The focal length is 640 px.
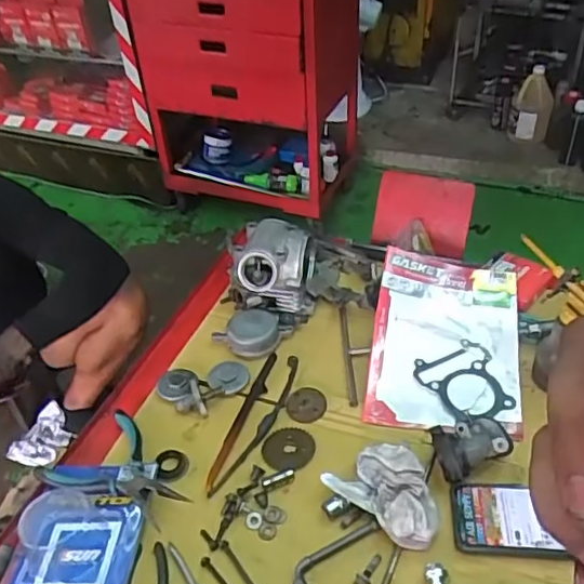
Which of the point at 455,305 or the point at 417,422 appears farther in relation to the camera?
the point at 455,305

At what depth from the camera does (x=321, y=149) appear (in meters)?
2.19

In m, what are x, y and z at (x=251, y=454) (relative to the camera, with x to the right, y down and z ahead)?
(-0.048, 0.193, 0.752)

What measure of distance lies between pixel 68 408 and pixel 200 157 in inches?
43.50

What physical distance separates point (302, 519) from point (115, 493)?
21.2cm

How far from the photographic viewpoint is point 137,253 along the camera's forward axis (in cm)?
222.4

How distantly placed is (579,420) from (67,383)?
1548mm

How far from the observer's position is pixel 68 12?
2.13 metres

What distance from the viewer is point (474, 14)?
249.9 cm

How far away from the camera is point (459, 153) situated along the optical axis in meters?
2.52

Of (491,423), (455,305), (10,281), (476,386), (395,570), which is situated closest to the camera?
(395,570)

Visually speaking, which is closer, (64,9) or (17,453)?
(17,453)

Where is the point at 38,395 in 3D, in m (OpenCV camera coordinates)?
(-0.643, 0.262, 1.628)

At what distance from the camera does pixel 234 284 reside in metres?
0.93

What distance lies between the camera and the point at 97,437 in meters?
0.80

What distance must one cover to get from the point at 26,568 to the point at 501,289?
0.69m

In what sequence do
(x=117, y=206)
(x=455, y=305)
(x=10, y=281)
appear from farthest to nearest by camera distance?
(x=117, y=206) > (x=10, y=281) > (x=455, y=305)

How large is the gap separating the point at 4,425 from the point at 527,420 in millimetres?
1329

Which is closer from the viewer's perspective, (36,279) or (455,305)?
(455,305)

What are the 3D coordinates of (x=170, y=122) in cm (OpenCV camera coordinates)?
(-42.7, -59.4, 227.1)

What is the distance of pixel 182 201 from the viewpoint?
2457mm

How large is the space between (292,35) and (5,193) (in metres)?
0.91

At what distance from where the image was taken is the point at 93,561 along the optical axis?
0.66m
